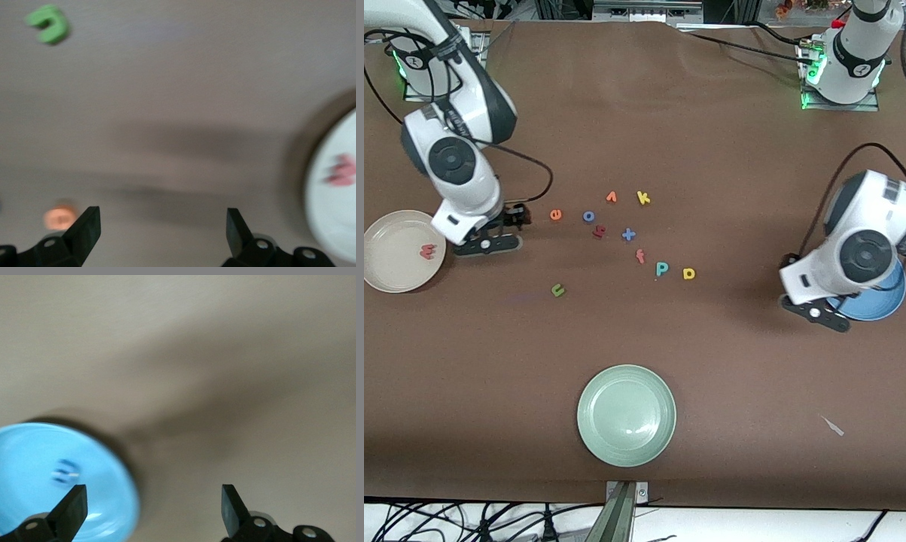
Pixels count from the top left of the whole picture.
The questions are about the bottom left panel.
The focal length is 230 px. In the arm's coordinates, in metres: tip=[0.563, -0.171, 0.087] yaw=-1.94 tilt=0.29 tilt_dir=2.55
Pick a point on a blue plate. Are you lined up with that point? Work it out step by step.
Blue plate: at (15, 453)
Where the gripper would land: (165, 428)
Offset right in the image ≈ -0.180 m
Offset up in the image ≈ -0.032 m
Image right, in the arm's axes = (cos(yaw), sin(yaw)) = (cos(-1.94), sin(-1.94)) = (-0.361, -0.933)
Image up, in the arm's axes = (-sin(yaw), cos(yaw)) = (0.933, -0.361)
Move = offset right × image right + offset up × image up = -0.180 × (-0.361, -0.933) + (-0.032) × (0.933, -0.361) = (0.035, 0.179) m
Goal = tip + move = (0.563, -0.171) + (0.035, 0.179) = (0.598, 0.008) m
Distance to move = √(0.035² + 0.179²) = 0.182 m
Lined up (within 0.02 m)? 0.182 ≥ 0.02, so no
